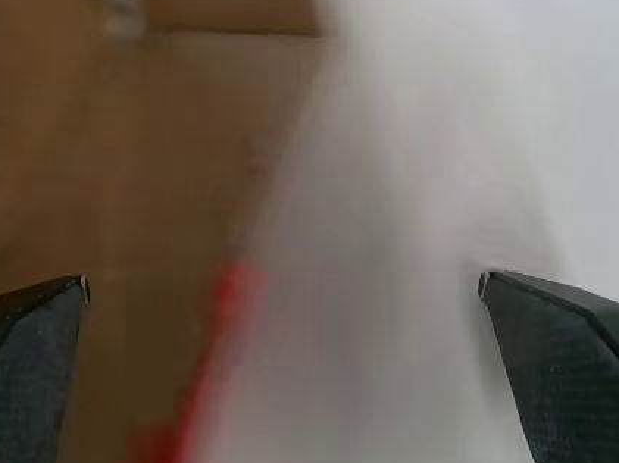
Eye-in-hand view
Comparing how far pixel (585, 350) and pixel (397, 341) are from the camera, the farther is pixel (397, 341).
The distance from the camera to pixel (319, 68) is 121 millimetres.
In this image, the depth of pixel (69, 277) is roughly 90 millimetres.
The segment joining pixel (585, 350) and pixel (319, 68) has a length of 75 millimetres.
The 3D distance between pixel (418, 156) and pixel (397, 341) comes to 38 millimetres.
By my estimate, pixel (447, 222) is 113 millimetres from the camera.
